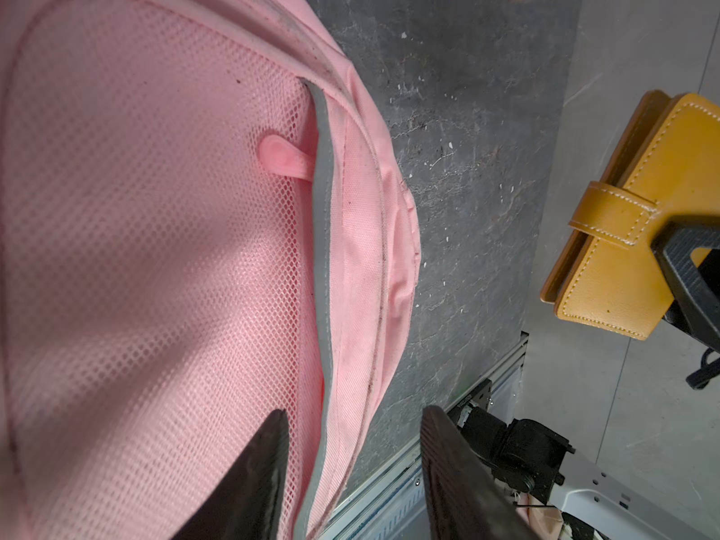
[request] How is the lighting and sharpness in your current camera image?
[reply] The lighting is fairly dim and soft, but most of the picture is clear enough to make out textures and stitching.
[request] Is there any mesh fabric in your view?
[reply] Yes, there is.
[request] Which is at less depth: the yellow notebook at (681, 196) or the spot at pixel (210, 346)?
[reply] the spot at pixel (210, 346)
[request] How far away does the spot at pixel (492, 351) sit from the point where this was shot? Use metres.
[reply] 0.596m
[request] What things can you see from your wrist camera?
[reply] I can see a pink mesh-lined fabric item with a grey strip, a mustard-yellow notebook or wallet with a strap, dark gripper fingers, some black and silver equipment, a dark scuffed surface and a grey tiled floor.
[request] Give me the direct distance from the spot at pixel (542, 108) to the spot at pixel (492, 351). Use metres.
[reply] 0.417m
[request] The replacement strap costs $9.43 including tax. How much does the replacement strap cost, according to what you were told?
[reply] $9.43
[request] Please report the distance between the lens and the spot at pixel (431, 287). Use metres.
[reply] 0.381m
